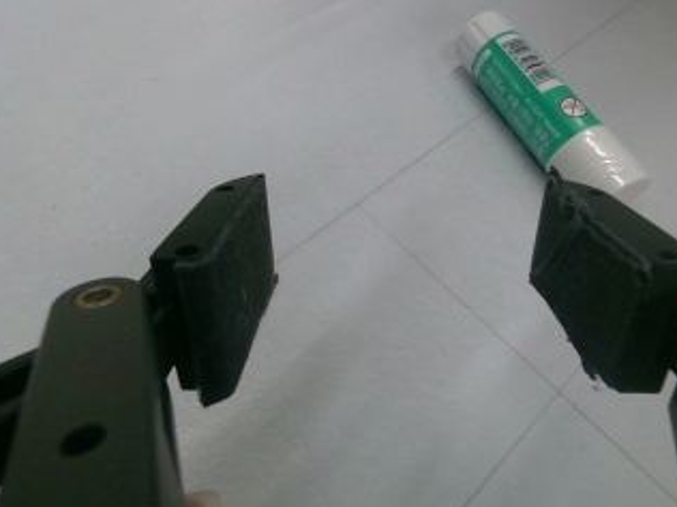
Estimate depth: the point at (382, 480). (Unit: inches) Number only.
5.0
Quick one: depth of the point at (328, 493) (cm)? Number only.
12.5
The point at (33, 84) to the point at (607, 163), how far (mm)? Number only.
224
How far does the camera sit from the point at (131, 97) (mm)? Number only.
196
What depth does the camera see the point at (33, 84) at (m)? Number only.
0.198
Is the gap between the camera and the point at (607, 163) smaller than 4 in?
no
